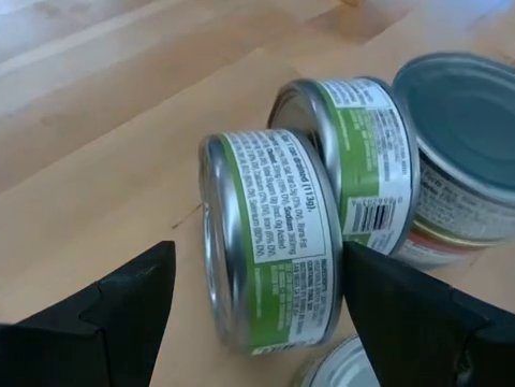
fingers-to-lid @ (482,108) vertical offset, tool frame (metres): 0.041 up
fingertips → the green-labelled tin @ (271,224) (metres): 0.015
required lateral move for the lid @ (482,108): right
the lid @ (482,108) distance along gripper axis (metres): 0.057
